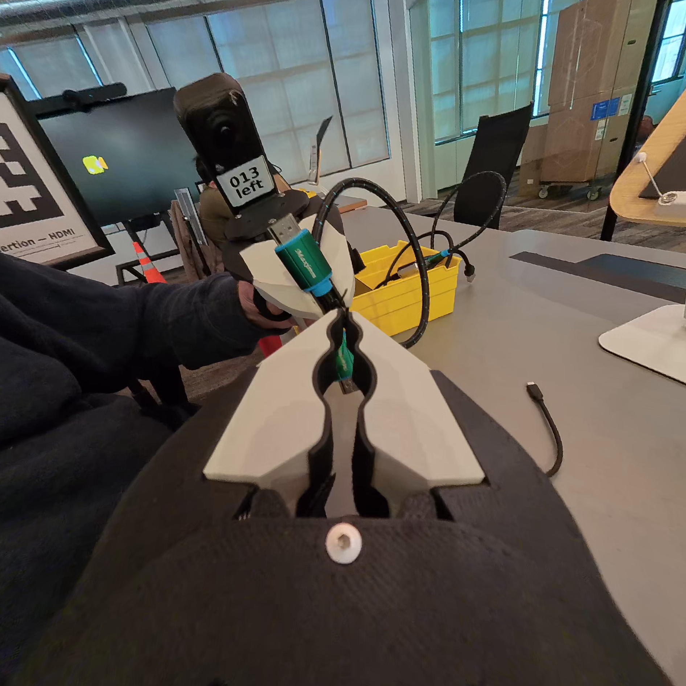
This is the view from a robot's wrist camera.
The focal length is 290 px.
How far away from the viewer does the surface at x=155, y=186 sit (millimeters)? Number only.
3060

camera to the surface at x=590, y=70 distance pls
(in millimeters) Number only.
2685

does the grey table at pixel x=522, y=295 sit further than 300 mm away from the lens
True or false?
true

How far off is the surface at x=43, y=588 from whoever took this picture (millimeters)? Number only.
161

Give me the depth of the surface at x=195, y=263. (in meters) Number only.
2.080

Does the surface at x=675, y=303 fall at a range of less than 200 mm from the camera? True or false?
false

